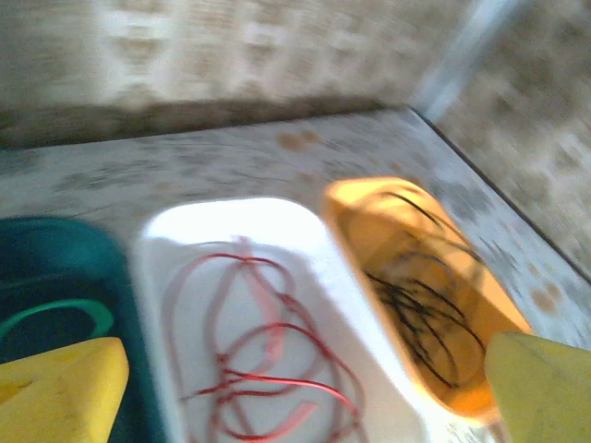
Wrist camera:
Gripper aimed at the shallow white plastic bin at pixel (x=286, y=234), within 1.5 inches? Write 1 for yes and 0 for no.
0
How far ahead of your fingertips is the teal bin at pixel (x=66, y=294), counting only the way the gripper faces? Round it.
About 6 inches along the axis.
How far in front of the end effector tip, along its axis, is the shallow white plastic bin at pixel (x=286, y=234)? Round it.
Approx. 9 inches.
The teal bin at pixel (x=66, y=294) sits on which side of the fingers, left or right?
It's left for the teal bin at pixel (x=66, y=294).
